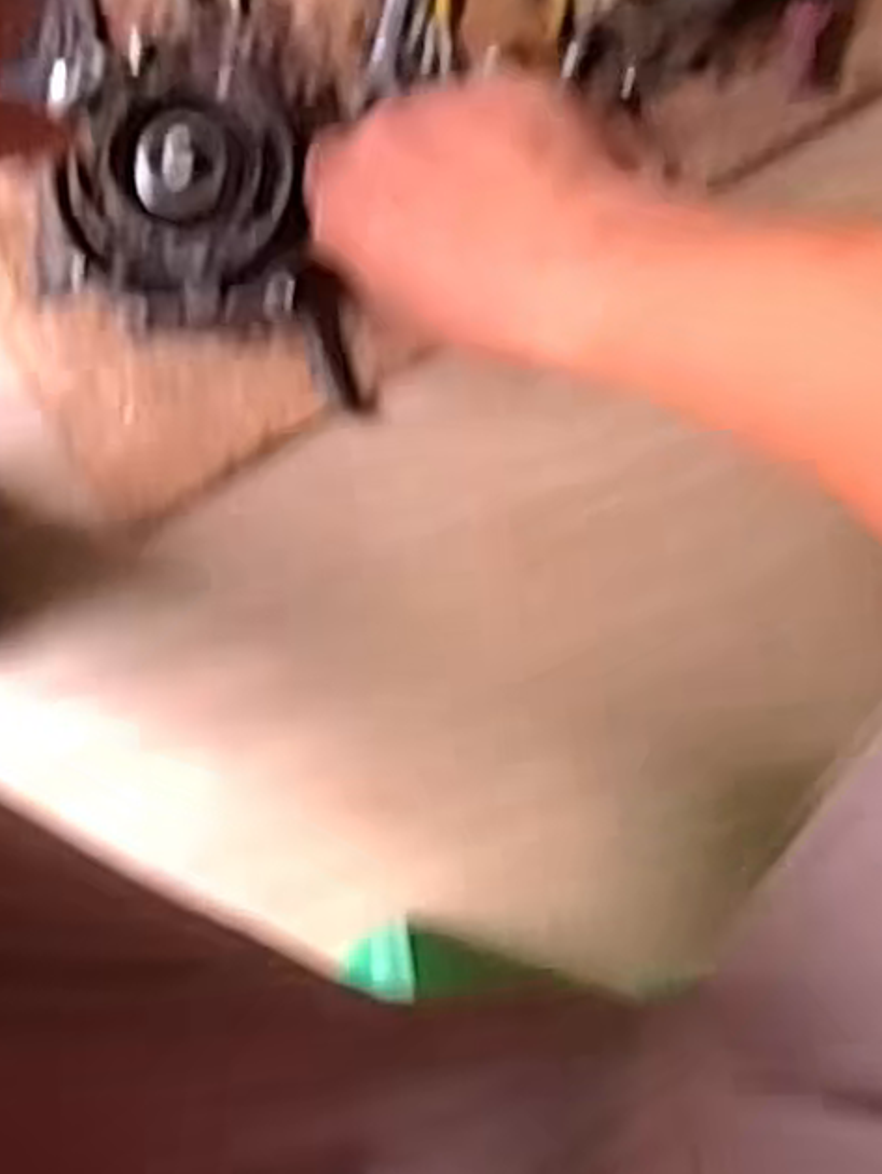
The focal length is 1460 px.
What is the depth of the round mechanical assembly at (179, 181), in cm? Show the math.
Opposite edges: (179, 62), (179, 330)
Physical size: about 11.0 cm
Size in the image = 330 - 62 = 268 px
Depth = focal length * physical size / size in the image = 1460 * 11.0 / 268 = 59.9 cm
